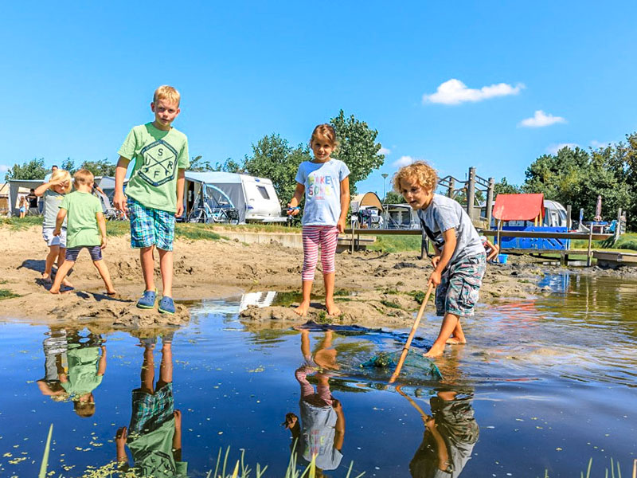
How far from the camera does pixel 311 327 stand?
445 centimetres

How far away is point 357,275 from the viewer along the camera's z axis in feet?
33.2

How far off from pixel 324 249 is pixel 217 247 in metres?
6.89

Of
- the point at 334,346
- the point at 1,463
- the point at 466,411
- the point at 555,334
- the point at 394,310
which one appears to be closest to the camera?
the point at 1,463

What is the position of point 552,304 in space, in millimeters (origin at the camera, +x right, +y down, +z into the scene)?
(3212, 900, 7059)

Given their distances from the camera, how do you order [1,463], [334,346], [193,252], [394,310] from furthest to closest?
[193,252], [394,310], [334,346], [1,463]

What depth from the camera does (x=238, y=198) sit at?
920 inches

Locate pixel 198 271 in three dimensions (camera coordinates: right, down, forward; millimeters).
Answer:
(-1970, 530, 8469)

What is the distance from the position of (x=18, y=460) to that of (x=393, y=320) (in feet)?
12.6

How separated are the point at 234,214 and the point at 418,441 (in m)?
21.6

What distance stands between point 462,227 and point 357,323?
1463 millimetres

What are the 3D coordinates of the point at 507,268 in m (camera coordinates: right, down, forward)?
(5.36, 0.85, 14.59)

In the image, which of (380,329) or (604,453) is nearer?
(604,453)

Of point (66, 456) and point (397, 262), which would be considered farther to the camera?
point (397, 262)

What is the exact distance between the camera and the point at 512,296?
25.4 ft

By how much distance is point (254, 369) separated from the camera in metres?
2.94

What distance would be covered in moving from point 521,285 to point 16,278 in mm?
8180

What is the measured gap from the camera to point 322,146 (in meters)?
4.99

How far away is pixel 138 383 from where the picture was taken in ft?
8.45

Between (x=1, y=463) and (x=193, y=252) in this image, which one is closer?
(x=1, y=463)

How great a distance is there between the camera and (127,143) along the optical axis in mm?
4441

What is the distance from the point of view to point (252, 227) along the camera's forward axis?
19.3m

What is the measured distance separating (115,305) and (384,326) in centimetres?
245
